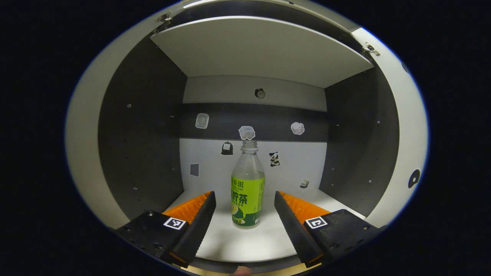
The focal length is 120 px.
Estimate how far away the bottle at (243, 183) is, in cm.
20.0
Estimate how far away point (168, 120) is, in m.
0.27
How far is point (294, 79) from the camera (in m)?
0.34
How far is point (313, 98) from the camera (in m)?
0.36
